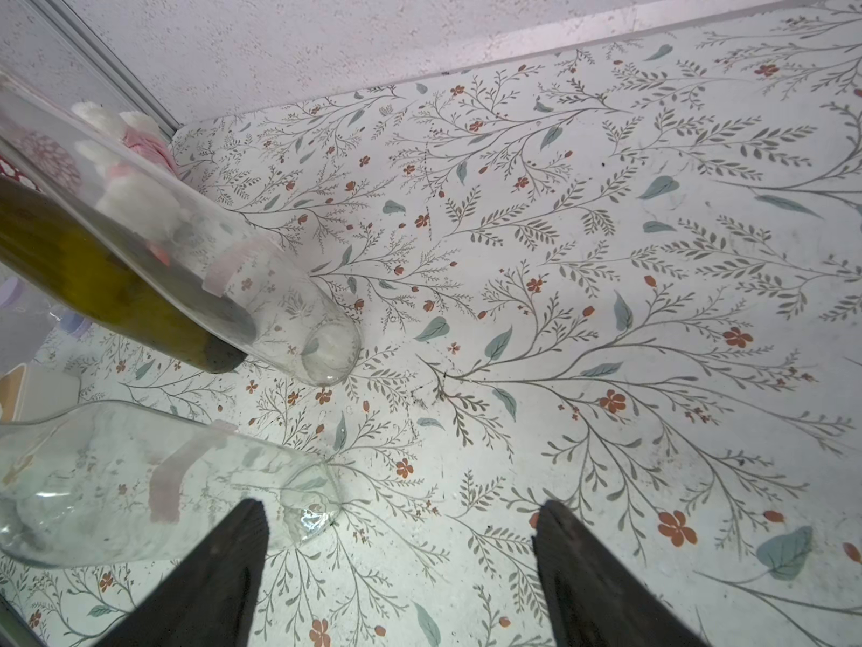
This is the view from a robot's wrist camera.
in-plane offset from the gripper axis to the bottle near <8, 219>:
left: 0.27 metres, up: 0.03 metres
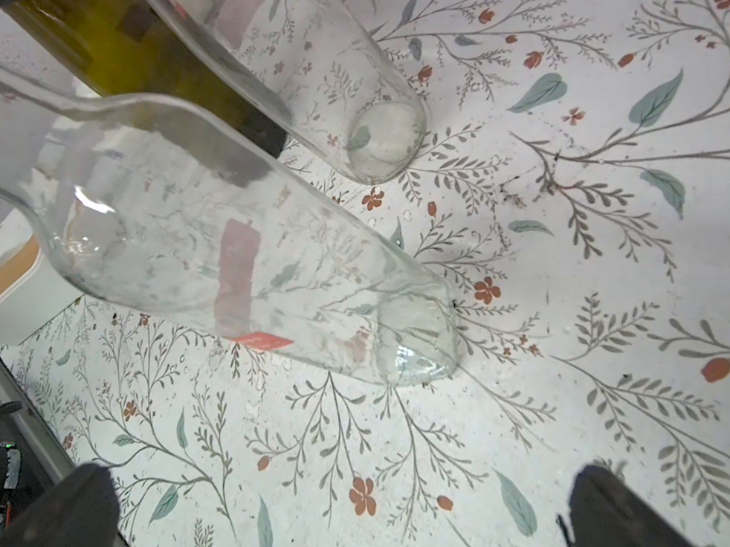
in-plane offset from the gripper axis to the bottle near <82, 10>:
left: 0.17 metres, up: 0.05 metres
